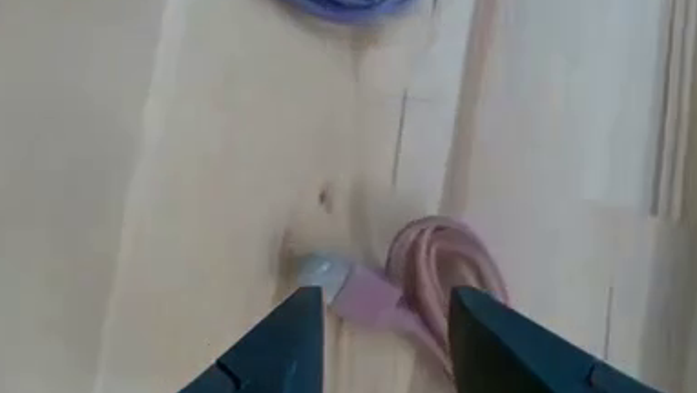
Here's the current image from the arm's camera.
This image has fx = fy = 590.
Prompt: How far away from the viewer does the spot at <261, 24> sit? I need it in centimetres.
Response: about 16.7 cm

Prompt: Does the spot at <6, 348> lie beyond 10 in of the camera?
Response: no

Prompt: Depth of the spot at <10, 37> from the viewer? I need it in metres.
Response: about 0.156 m

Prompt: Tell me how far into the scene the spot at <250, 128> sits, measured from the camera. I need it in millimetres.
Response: about 165 mm

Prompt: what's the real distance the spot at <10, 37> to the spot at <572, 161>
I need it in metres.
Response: about 0.163 m

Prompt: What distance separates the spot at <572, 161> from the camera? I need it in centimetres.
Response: about 18.1 cm

